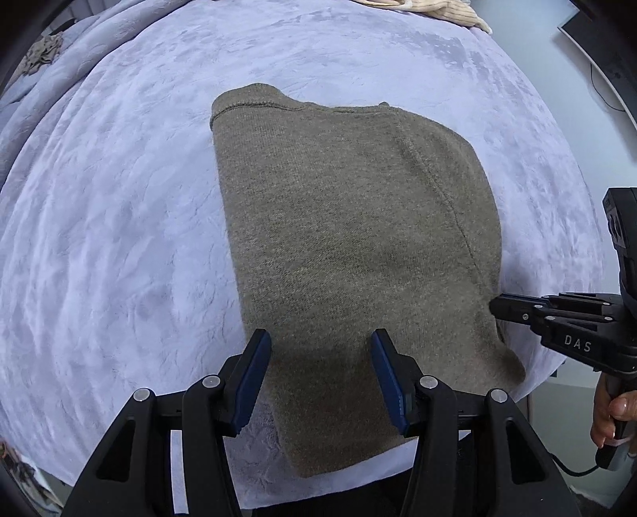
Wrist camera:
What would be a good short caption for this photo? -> Folded olive garment with black grippers nearby
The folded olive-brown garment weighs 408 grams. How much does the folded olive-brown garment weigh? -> It weighs 408 grams.
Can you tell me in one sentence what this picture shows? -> A folded olive-brown garment lies on a pale, plush-looking cover, with black gripper jaws in front of it and a hand holding another black gripper device at the right.
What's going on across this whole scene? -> A folded olive-brown piece of clothing rests on a soft, pale lavender-white surface. Two black gripper fingers with blue pads reach in from the bottom, and a hand on the right holds another black gripper. A cream-coloured fabric item sits at the top edge.
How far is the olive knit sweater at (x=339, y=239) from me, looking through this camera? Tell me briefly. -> The depth of the olive knit sweater at (x=339, y=239) is 13.6 cm.
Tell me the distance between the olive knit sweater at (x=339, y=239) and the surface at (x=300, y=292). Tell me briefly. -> The olive knit sweater at (x=339, y=239) and the surface at (x=300, y=292) are 3.6 cm apart.
